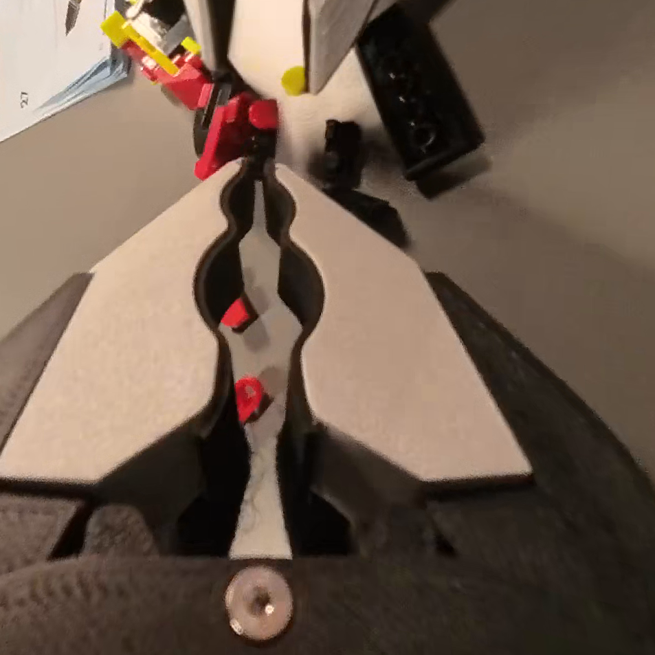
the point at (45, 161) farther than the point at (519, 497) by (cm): 15.3
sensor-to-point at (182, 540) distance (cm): 15.7
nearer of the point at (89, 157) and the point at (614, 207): point at (614, 207)
